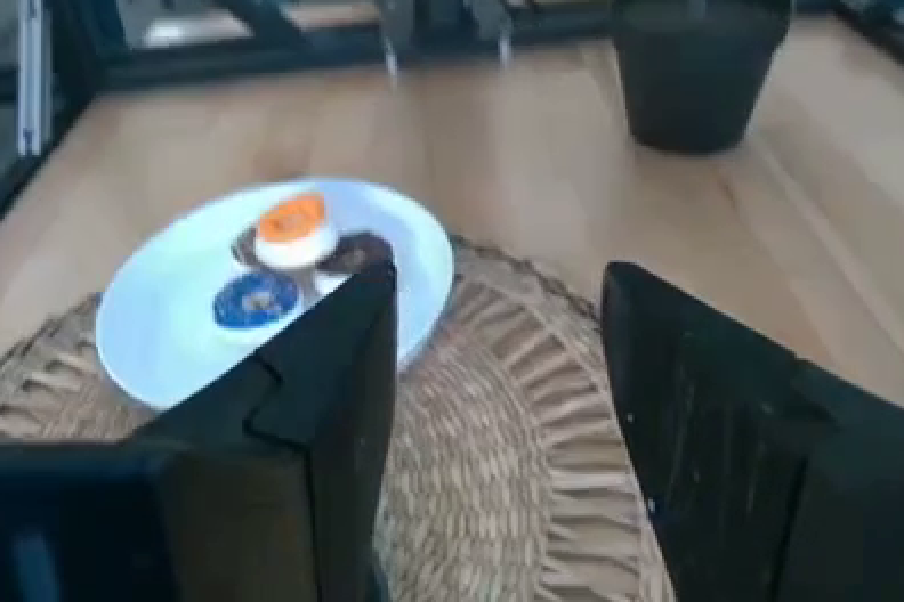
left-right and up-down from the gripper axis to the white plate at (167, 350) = 15.0 cm to the left, 16.5 cm down
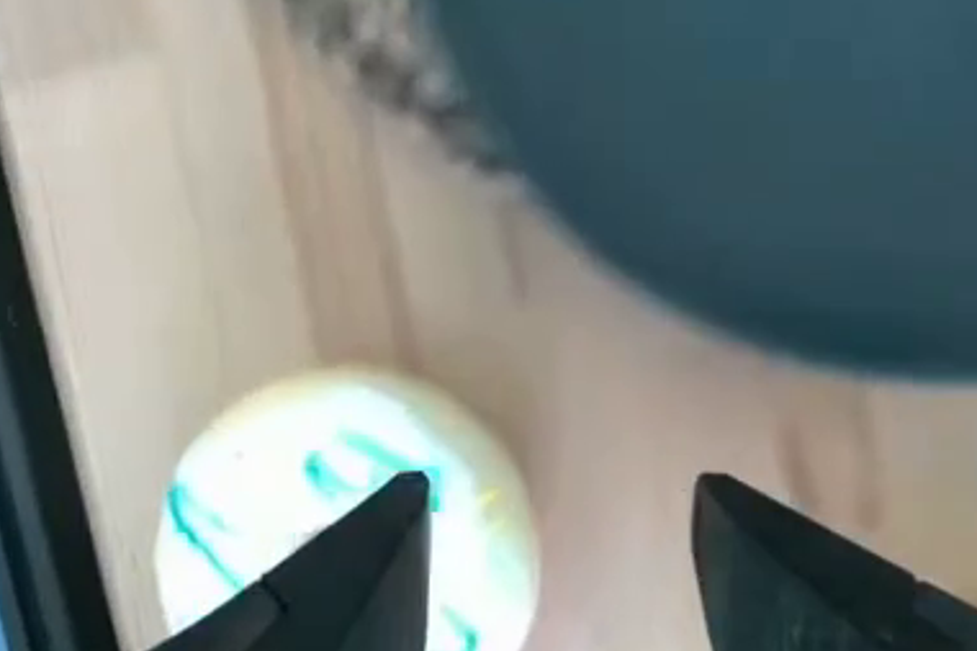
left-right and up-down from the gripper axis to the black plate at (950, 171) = 7.2 cm to the right, 3.8 cm up
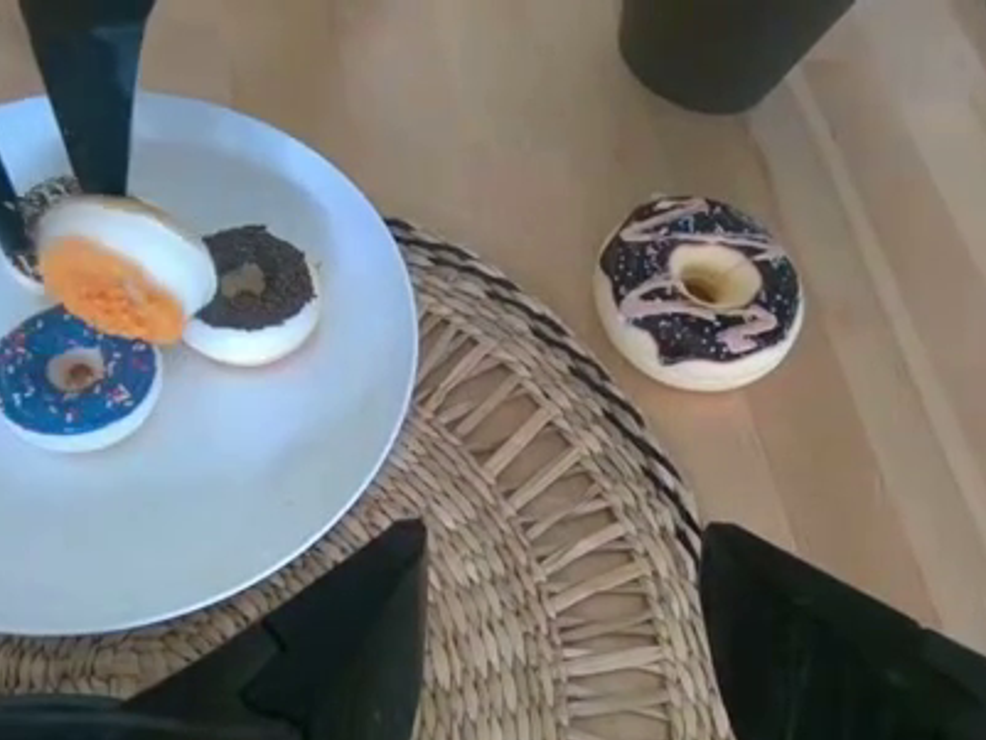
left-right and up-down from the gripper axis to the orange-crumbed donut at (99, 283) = 11.8 cm to the left, 2.1 cm up
